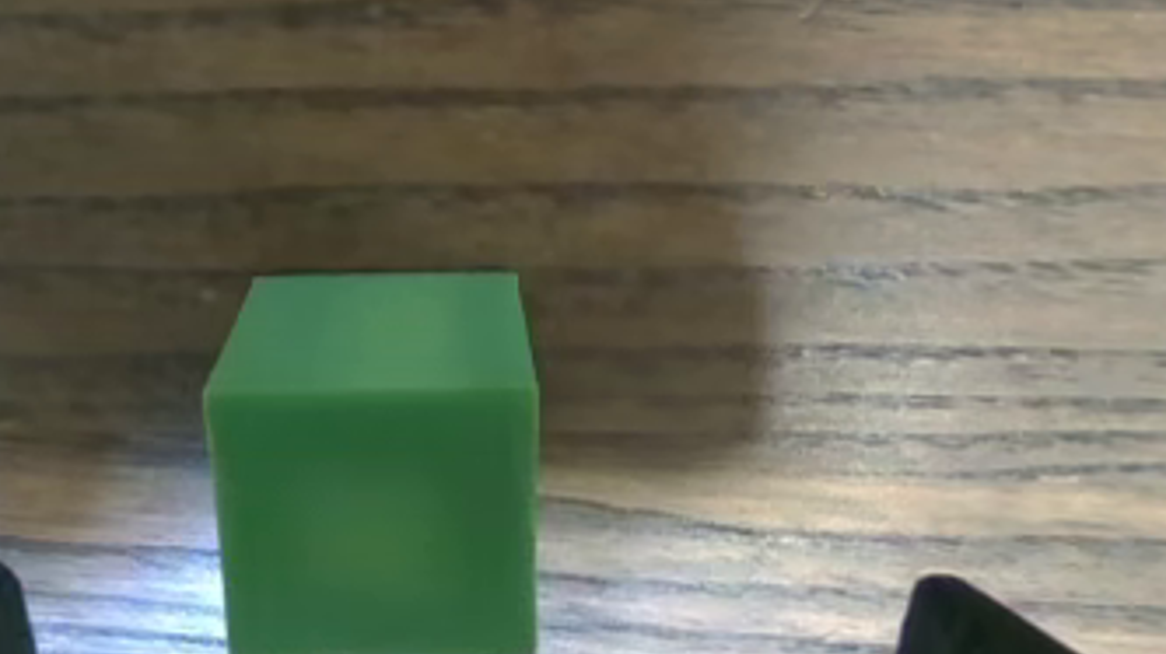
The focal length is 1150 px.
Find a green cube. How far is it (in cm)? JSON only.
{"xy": [376, 470], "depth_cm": 9.0}
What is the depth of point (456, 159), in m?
0.111
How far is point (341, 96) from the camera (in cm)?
10.9
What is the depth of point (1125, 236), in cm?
11.6
